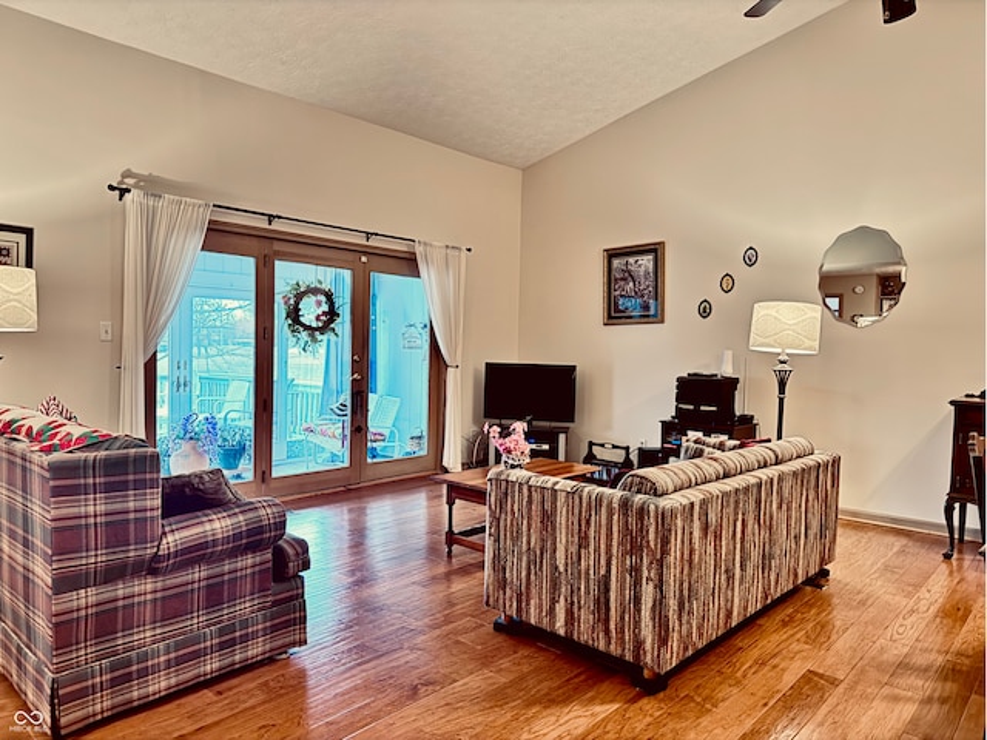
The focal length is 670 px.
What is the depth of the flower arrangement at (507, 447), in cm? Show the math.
Edge pixels: (483, 429), (527, 429)
Physical span ≈ 25.2 cm
Span in the image = 527 − 483 = 44 px
Distance = focal length × physical span / span in the image = 670 × 25.2 / 44 = 383.7 cm
